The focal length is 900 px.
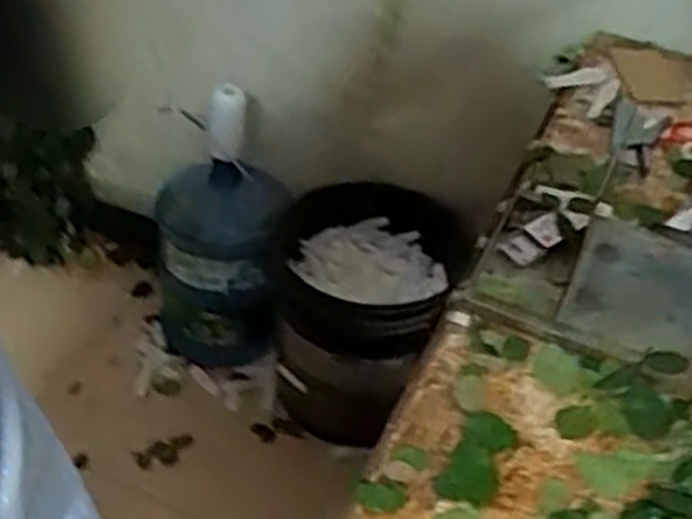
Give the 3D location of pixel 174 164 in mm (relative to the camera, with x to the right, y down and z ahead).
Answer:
(-321, -179, 1695)

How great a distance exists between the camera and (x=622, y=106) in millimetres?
1185

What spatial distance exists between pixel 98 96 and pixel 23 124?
236 millimetres

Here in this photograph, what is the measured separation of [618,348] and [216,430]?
102.9 centimetres

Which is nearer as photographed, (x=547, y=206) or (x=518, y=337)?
(x=518, y=337)

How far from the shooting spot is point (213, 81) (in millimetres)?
1517

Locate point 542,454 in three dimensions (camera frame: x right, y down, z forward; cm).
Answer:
(17.1, 16.9, 77.8)

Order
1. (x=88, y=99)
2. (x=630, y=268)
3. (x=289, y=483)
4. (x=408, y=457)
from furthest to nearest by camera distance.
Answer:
(x=88, y=99) > (x=289, y=483) > (x=630, y=268) > (x=408, y=457)

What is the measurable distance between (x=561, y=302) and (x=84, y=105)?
1243 mm

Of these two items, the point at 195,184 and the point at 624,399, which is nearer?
the point at 624,399

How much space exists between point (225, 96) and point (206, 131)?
0.081 metres

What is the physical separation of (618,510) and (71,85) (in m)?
1.448

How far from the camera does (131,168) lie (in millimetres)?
1798

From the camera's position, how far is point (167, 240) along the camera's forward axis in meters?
1.749

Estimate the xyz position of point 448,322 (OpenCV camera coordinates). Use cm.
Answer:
(9.9, 6.1, 87.4)

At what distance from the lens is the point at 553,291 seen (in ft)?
2.977

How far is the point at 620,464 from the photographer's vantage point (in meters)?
0.783

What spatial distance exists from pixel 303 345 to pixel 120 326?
50.2cm

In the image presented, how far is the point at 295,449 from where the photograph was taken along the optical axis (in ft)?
5.461

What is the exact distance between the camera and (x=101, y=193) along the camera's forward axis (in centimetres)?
188.9

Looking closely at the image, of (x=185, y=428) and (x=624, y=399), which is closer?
(x=624, y=399)

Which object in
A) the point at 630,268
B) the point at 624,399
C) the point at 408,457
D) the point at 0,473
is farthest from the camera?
the point at 630,268

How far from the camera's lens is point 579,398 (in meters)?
0.829
